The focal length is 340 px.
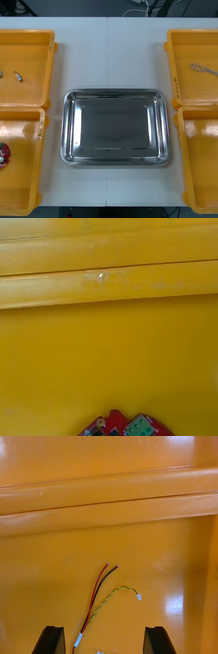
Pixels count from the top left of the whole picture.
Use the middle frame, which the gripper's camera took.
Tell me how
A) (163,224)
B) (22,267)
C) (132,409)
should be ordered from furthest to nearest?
(132,409) > (163,224) > (22,267)

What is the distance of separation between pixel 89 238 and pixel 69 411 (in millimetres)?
133

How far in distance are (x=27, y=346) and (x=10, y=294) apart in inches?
3.03

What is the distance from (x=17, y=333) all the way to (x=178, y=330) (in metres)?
0.109

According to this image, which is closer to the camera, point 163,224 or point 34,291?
point 34,291

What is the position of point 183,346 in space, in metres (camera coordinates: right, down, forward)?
(0.051, 0.014, 0.235)

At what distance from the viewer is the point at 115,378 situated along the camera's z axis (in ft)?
0.781

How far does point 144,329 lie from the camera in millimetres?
232

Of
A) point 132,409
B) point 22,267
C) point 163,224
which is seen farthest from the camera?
point 132,409

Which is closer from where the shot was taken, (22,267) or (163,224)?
(22,267)

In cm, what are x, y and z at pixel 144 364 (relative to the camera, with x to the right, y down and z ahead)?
(2.5, 2.6, 23.7)

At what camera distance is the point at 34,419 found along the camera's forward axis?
24.3 cm

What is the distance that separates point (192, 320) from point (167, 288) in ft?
0.250

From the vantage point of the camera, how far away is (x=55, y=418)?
243mm

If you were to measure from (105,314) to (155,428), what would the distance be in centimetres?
9.0

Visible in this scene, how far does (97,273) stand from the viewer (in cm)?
16.0

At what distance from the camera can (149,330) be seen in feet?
0.762

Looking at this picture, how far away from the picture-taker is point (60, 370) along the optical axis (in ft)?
0.772

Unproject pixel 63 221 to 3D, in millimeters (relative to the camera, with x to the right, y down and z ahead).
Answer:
(-29, -66, 216)

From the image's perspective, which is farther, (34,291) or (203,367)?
(203,367)

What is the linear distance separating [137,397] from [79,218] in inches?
4.99

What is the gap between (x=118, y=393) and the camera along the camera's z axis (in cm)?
24.0

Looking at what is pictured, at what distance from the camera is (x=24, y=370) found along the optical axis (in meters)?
0.235
